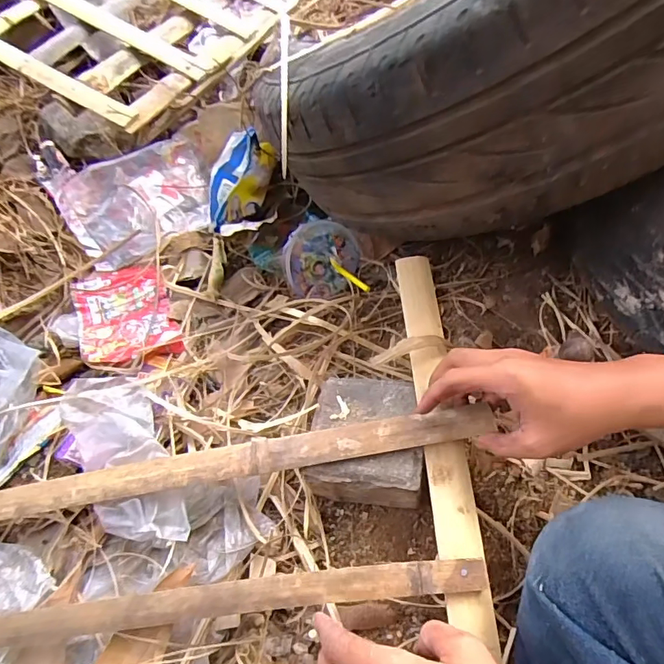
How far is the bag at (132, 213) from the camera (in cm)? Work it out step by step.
Opposite edges: (39, 182), (209, 182)
Actual size: about 22.4 cm
Apparent size = 209 - 39 = 170 px
Focal length: about 480 px
Depth = focal length * actual size / apparent size = 480 * 22.4 / 170 = 63.2 cm
